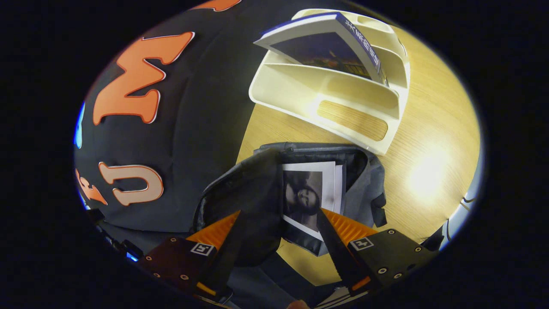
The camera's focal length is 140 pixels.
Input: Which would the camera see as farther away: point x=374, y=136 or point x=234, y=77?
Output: point x=234, y=77
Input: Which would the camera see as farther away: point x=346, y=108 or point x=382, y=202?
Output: point x=346, y=108
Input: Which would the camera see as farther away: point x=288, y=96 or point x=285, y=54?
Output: point x=288, y=96
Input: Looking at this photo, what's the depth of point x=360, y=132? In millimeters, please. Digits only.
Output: 256
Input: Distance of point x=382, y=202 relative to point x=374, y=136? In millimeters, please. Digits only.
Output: 159
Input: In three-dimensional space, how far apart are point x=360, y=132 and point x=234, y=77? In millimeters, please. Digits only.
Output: 503
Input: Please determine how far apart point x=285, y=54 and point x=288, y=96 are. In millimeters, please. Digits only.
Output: 107
